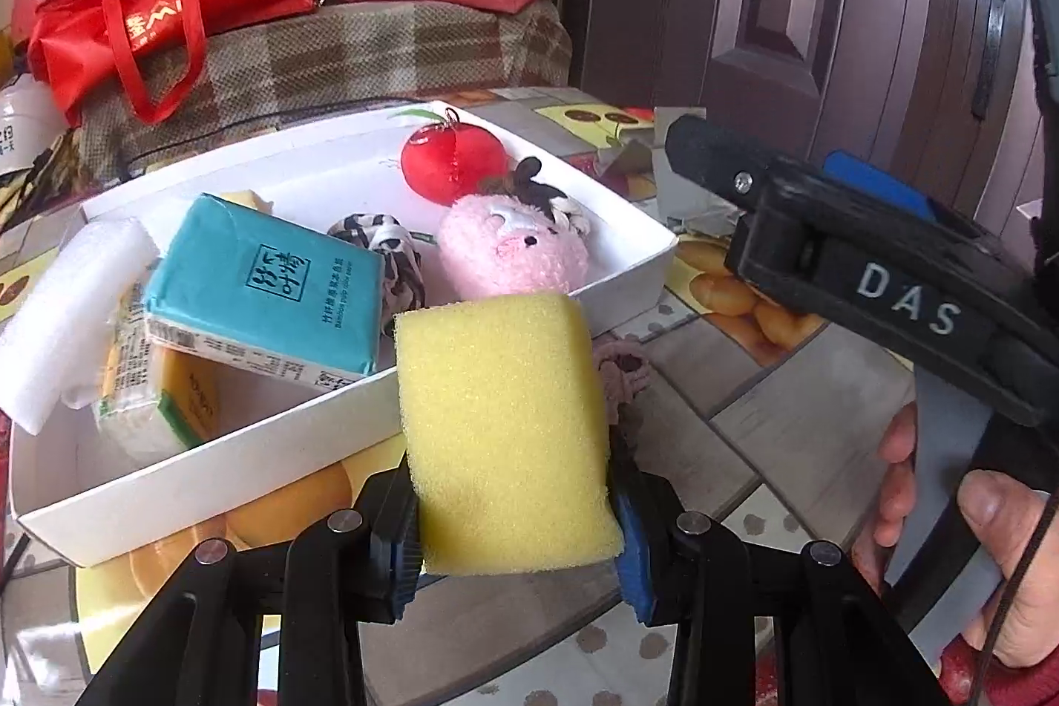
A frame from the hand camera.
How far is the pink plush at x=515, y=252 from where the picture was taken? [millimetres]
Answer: 185 millimetres
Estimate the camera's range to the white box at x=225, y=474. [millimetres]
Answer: 114 millimetres
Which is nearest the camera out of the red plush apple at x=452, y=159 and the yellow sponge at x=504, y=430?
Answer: the yellow sponge
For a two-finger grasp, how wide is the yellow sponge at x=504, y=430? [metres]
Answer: 0.041 metres
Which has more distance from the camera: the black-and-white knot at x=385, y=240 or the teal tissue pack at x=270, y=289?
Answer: the black-and-white knot
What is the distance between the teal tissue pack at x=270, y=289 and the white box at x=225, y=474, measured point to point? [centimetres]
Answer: 5.9 centimetres
